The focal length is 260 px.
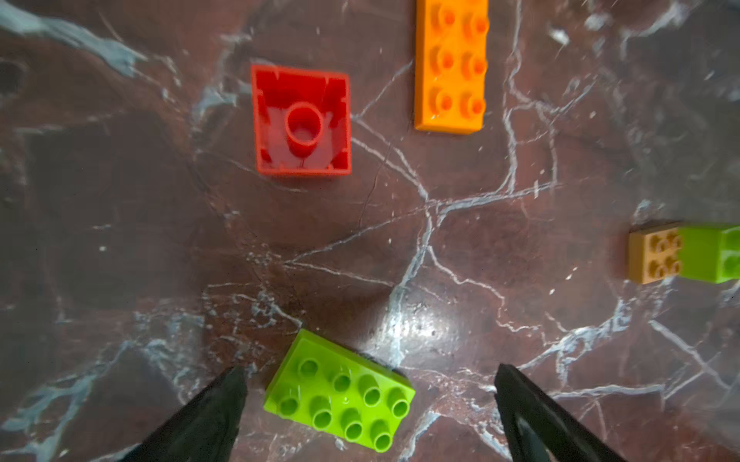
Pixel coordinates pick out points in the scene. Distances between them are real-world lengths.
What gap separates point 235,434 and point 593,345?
21.7cm

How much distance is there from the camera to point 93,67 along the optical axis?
89mm

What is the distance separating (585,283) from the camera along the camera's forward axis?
0.168 metres

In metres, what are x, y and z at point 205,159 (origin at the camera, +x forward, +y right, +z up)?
(0.101, -0.064, 0.026)

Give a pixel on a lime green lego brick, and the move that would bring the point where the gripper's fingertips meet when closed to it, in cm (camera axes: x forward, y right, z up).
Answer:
(340, 394), offset (1.6, -1.2, -1.5)

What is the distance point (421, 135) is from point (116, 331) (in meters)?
0.147

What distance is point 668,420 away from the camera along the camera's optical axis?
0.691 ft

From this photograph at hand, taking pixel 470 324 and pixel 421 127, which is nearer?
pixel 421 127

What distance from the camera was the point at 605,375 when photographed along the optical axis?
0.599 ft

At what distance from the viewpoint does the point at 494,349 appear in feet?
0.496

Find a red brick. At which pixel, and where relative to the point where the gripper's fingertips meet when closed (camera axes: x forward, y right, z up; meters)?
(301, 119), offset (0.000, -0.025, 0.088)

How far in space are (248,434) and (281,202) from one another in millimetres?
98

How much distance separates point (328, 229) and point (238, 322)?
2.08 inches

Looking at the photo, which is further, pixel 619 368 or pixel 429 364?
pixel 619 368

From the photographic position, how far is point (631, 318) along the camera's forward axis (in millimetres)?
185

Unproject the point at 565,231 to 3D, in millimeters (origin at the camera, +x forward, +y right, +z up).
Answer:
(159, 121, -1)

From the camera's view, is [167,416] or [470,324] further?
[470,324]

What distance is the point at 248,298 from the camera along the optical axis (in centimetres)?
11.0

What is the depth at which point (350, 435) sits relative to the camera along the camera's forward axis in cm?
11.5
